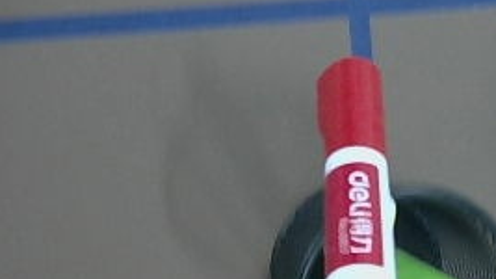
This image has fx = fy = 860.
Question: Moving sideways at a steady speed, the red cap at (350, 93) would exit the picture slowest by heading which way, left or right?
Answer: left

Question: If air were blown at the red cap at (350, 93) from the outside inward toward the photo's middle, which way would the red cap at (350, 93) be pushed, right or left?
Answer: left

